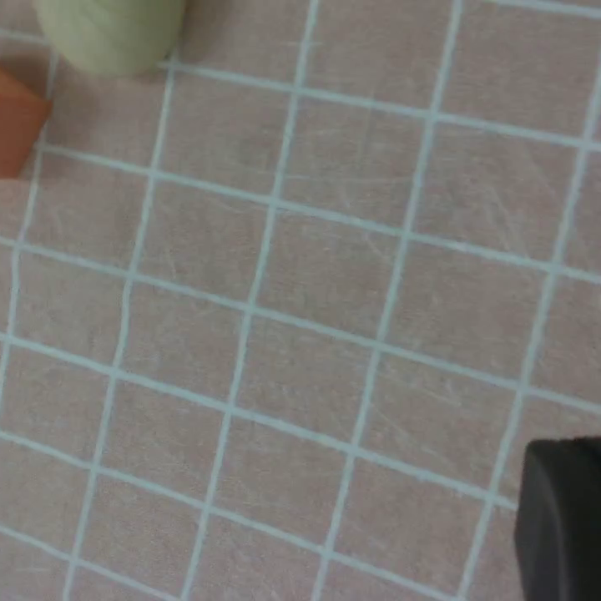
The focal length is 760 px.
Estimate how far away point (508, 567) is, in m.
0.26
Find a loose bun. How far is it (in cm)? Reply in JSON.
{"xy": [111, 33], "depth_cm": 25.4}
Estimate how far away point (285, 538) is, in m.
0.29
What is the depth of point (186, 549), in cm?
29.9
